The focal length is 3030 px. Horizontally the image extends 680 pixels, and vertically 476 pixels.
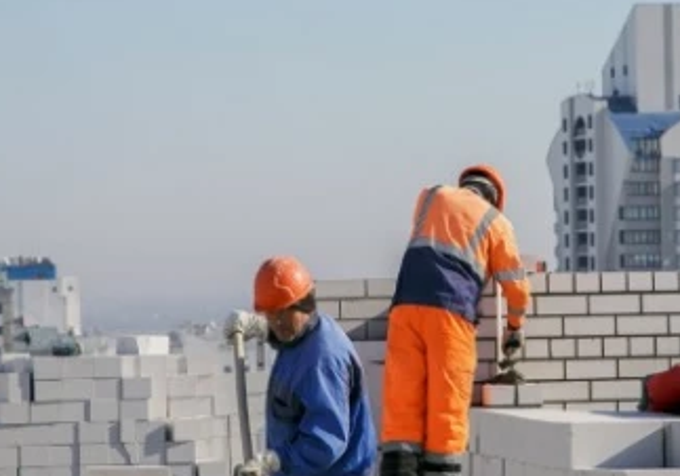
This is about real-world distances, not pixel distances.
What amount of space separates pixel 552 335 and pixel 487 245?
5.33 feet

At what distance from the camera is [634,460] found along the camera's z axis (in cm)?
1084

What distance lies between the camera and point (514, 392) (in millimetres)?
17212

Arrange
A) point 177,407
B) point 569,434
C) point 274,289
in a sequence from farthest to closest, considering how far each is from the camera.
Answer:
point 177,407 → point 274,289 → point 569,434

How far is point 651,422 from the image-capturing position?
10890mm

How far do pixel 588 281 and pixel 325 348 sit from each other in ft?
11.1

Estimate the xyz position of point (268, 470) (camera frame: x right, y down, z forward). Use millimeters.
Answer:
(-346, 1123, 14640)

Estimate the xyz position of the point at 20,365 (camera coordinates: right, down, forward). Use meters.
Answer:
(-1.86, 0.74, 17.66)

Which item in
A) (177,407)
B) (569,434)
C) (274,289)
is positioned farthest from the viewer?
(177,407)

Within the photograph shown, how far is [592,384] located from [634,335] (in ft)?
1.33

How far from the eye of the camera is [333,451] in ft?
48.1

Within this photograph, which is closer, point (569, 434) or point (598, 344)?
point (569, 434)

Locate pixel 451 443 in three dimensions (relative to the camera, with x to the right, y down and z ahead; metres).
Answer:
(0.58, 1.06, 15.65)

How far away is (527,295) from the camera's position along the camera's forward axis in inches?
651

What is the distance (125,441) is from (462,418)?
2.40 meters

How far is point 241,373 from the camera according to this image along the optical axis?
48.9ft

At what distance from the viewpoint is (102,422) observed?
17.3m

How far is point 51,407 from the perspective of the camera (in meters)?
17.4

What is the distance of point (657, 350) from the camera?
17.9 meters

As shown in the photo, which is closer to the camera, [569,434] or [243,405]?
[569,434]

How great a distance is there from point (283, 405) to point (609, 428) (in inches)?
172

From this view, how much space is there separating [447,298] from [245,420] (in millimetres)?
1432

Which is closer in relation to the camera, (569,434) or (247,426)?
(569,434)
